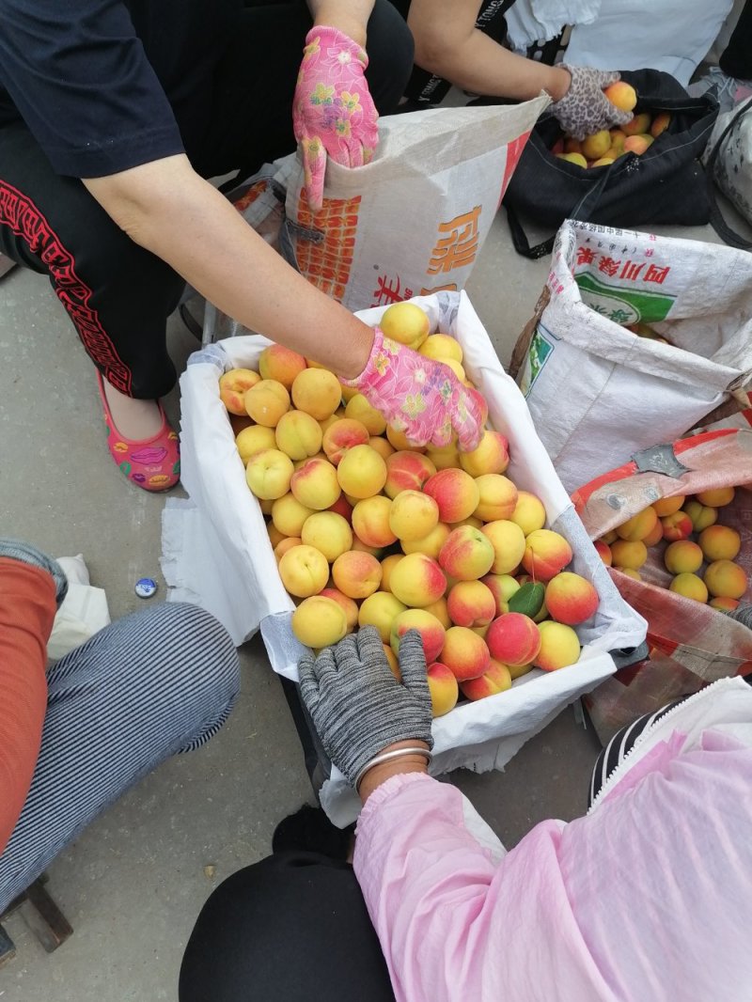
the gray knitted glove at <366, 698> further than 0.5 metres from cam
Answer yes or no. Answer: Yes
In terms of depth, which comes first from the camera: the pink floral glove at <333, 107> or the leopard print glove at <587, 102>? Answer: The pink floral glove
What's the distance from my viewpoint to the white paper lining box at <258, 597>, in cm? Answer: 89 centimetres
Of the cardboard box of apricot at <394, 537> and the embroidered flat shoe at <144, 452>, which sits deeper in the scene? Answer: The embroidered flat shoe
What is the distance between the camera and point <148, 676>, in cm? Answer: 82 centimetres
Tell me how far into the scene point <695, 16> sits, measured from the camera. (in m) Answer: 1.63 metres
